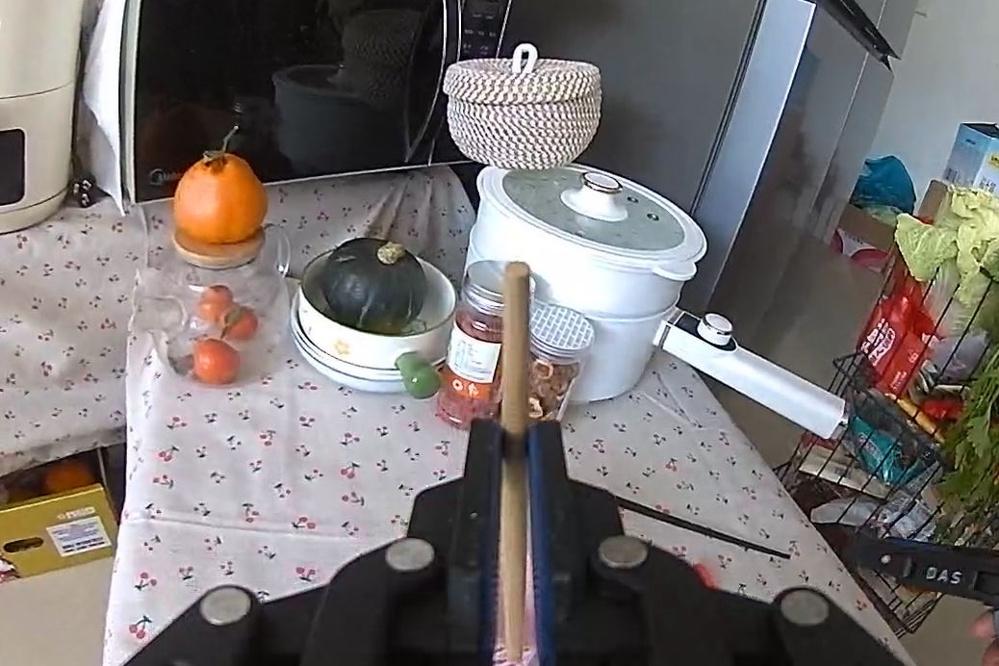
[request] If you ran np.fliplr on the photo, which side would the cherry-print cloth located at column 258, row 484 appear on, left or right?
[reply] right
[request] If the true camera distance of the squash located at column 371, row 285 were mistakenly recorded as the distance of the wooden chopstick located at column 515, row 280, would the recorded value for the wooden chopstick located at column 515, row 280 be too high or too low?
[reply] too high
